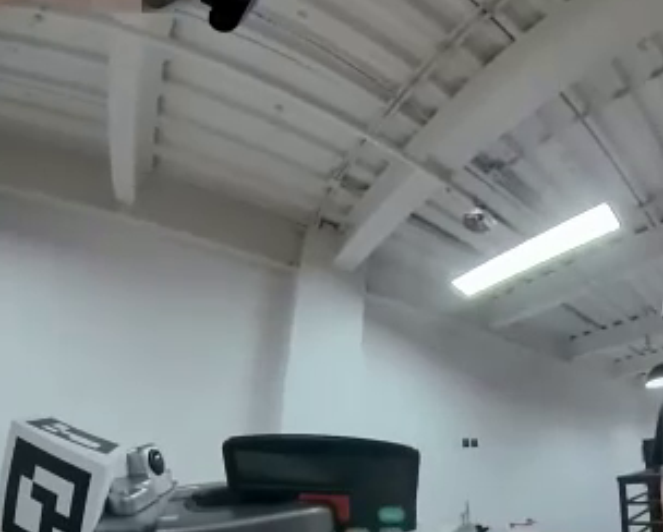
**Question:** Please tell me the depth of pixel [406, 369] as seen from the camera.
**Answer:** approx. 2.81m

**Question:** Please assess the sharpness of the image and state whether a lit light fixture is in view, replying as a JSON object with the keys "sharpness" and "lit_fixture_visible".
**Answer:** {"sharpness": "slightly soft", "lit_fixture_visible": true}

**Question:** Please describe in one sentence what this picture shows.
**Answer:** The picture shows an upward view of a white-walled room with exposed white ceiling beams and a bright light panel, with a cube bearing a black-and-white marker pattern and a dark device with a raised panel along the lower edge.

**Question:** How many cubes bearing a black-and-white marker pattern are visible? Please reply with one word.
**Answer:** One

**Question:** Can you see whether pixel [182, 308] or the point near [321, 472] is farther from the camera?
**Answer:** pixel [182, 308]

